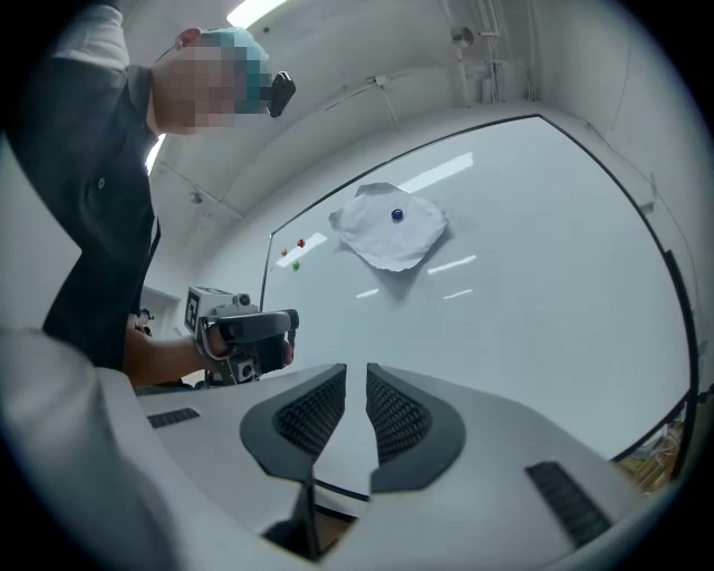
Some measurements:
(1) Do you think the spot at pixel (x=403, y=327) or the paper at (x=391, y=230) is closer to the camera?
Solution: the spot at pixel (x=403, y=327)
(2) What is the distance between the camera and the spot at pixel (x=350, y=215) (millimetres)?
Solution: 468 millimetres
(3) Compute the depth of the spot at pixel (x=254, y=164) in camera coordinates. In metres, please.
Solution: 1.431 metres
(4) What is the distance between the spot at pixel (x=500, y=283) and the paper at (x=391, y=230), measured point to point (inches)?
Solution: 10.4 inches
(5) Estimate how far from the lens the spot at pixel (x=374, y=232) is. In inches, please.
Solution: 16.7 inches
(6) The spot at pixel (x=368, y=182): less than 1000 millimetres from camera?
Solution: yes
